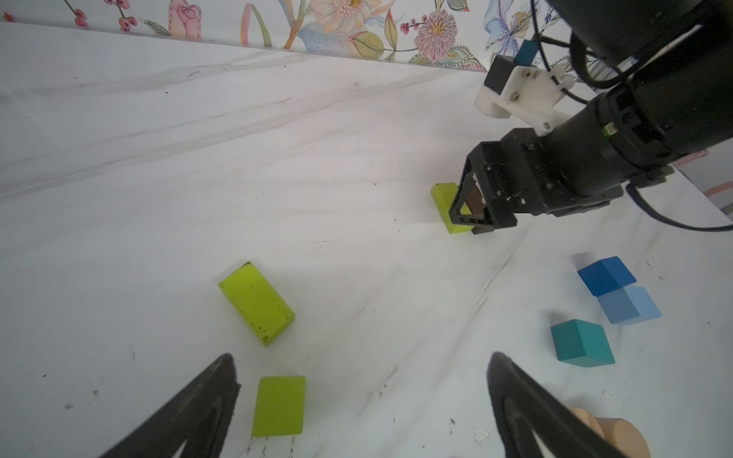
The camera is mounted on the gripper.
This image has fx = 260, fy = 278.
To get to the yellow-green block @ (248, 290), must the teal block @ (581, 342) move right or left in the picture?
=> Left
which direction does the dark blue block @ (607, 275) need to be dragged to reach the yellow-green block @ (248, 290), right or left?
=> Left
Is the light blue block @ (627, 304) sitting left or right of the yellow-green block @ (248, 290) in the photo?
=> Right
